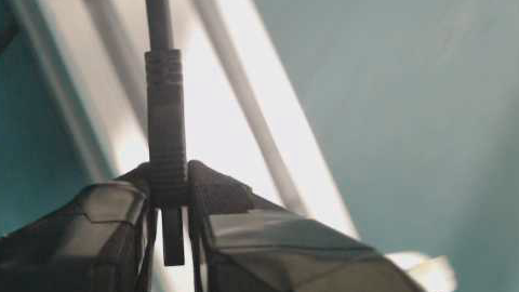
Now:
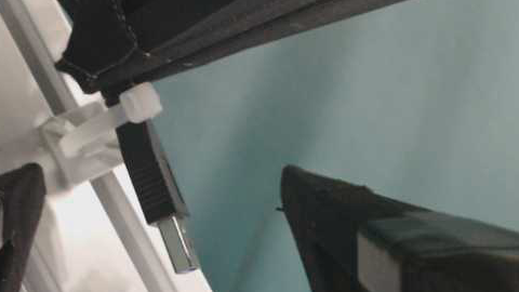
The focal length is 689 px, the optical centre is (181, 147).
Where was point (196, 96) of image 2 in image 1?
[418, 204]
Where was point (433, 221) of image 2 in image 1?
on the gripper
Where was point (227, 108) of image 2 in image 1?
[448, 216]
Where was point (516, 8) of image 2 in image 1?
out of view
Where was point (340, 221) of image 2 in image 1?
on the gripper
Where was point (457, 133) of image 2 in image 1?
out of view
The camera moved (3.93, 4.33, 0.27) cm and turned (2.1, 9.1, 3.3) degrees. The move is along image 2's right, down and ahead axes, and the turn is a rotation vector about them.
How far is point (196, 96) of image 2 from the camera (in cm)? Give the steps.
Match in image 1: (418, 204)
Lens distortion: small
With the camera's turn undone = (418, 204) rotated by (-2.1, -9.1, -3.3) degrees = (305, 217)
Shift in y = 217 - 96 = 121 px
Pixels from centre = 217 - 147 = 70 px
Depth = (focal length × move down - pixels from centre × move ahead) / shift = (689 × 4.33 - 70 × 0.27) / 121 = (2983.37 - 18.9) / 121 = 2964.47 / 121 = 24.5 cm
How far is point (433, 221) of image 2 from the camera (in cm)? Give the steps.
Match in image 1: it moves with the camera, so can't triangulate
Depth by eye ≈ 10.7 cm
